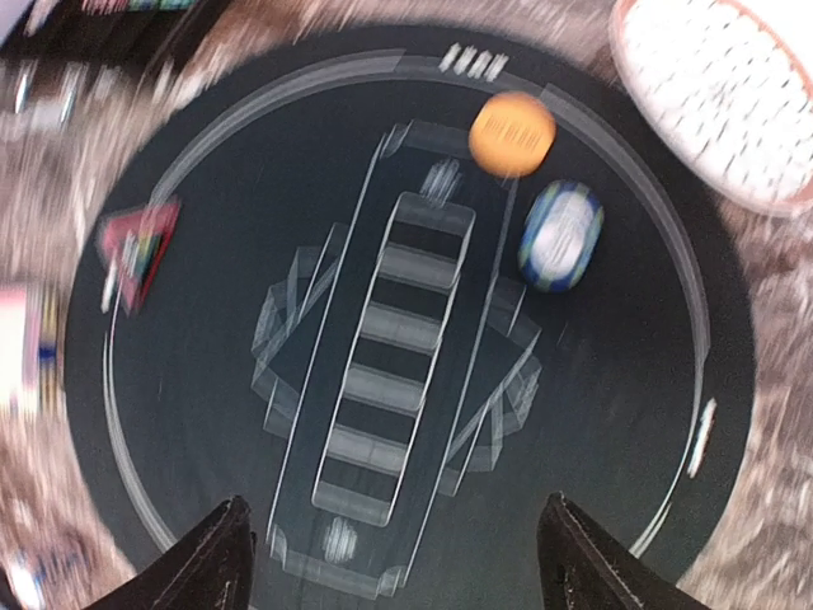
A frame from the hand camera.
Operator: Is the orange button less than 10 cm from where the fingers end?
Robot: no
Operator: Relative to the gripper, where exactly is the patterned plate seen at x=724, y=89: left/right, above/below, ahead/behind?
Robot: 25.3 cm right, 13.4 cm up and 22.8 cm forward
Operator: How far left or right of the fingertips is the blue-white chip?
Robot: 8.8 cm right
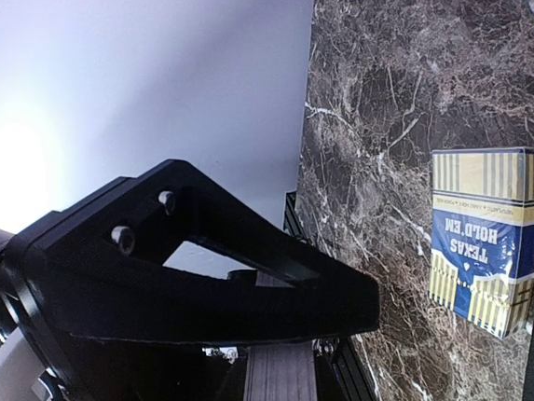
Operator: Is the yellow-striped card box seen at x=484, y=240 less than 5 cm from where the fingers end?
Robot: no
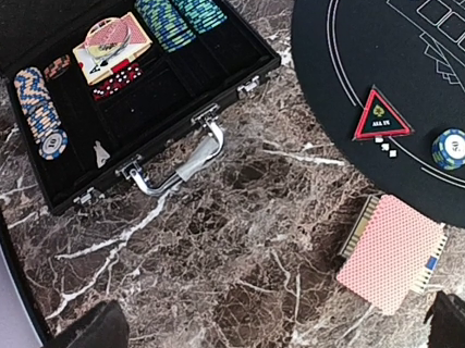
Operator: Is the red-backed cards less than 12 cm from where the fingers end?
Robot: no
